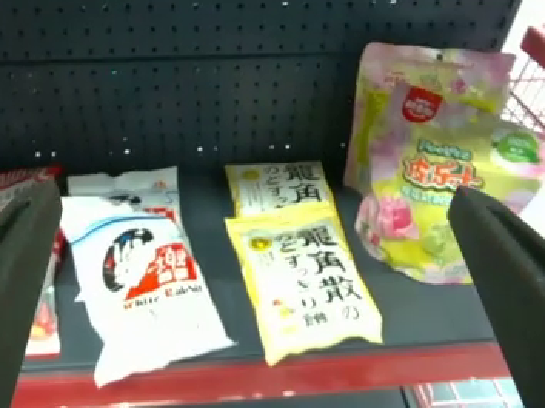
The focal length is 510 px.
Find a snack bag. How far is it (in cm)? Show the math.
Position in the image: (308, 293)
Opposite edges: (250, 296), (353, 266)
Size in the image = √((353 − 250)² + (296 − 266)²) = 107 px
Real size ≈ 11.7 cm
Distance from the camera = focal length × real size ÷ size in the image = 510 × 11.7 ÷ 107 = 55.8 cm
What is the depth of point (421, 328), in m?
0.527
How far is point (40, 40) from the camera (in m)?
0.540
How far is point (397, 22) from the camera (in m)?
0.554
